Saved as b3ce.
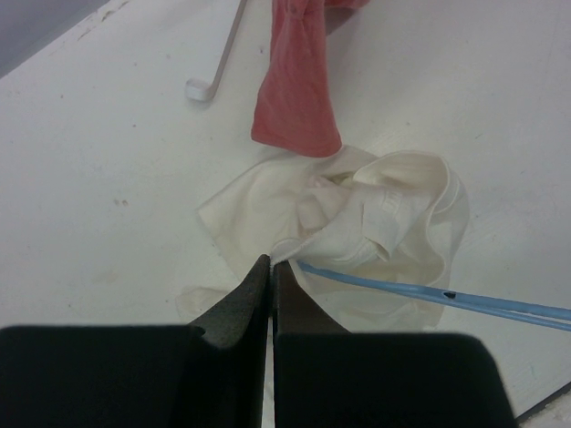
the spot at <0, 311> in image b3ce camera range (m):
0.45
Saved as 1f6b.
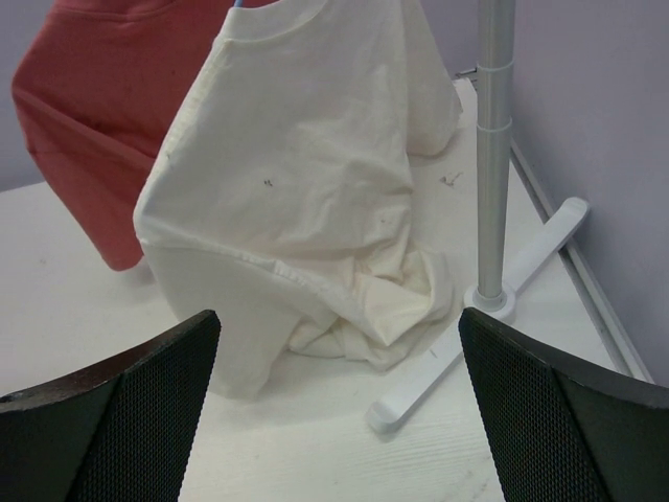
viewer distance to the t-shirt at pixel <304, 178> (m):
0.39
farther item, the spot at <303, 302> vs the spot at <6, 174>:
spot at <6, 174>
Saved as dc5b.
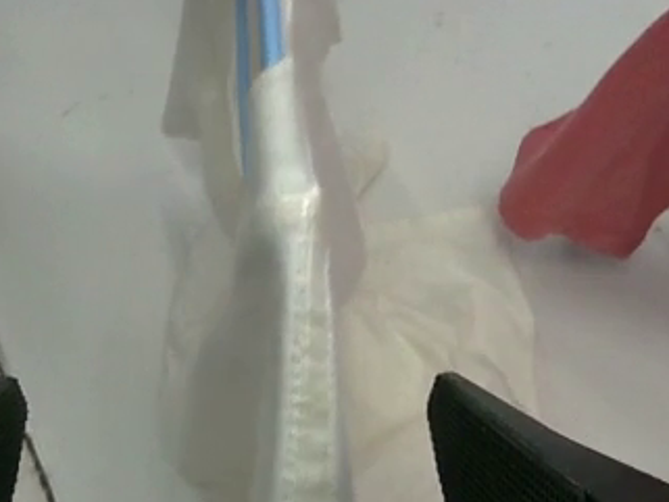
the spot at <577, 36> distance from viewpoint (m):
0.78
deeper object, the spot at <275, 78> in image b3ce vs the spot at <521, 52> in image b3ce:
spot at <521, 52> in image b3ce
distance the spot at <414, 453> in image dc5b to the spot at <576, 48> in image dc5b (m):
0.42
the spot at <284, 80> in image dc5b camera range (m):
0.17
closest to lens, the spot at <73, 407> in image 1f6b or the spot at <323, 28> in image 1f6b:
spot at <73, 407> in image 1f6b
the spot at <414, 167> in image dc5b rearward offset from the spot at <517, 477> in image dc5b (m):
0.57
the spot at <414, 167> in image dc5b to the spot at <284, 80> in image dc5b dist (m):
0.51
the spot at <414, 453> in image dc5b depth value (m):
0.55
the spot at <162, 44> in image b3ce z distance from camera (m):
0.46
